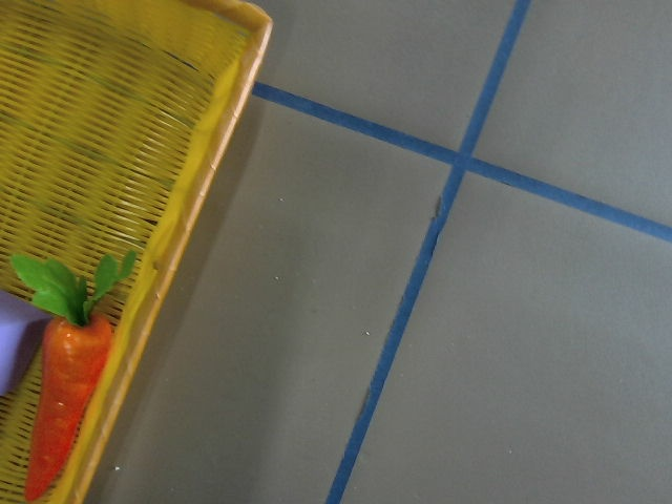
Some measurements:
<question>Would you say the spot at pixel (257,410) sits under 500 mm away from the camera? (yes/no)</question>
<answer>Yes.</answer>
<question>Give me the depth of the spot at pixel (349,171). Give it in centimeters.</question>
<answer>34.7 cm.</answer>
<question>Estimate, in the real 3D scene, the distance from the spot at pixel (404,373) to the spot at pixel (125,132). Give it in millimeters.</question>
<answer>264 mm.</answer>
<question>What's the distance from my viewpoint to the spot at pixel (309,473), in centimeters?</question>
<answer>35.8 cm.</answer>
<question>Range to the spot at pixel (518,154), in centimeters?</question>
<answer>34.5 cm.</answer>
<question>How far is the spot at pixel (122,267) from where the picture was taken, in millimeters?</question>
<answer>327 mm.</answer>
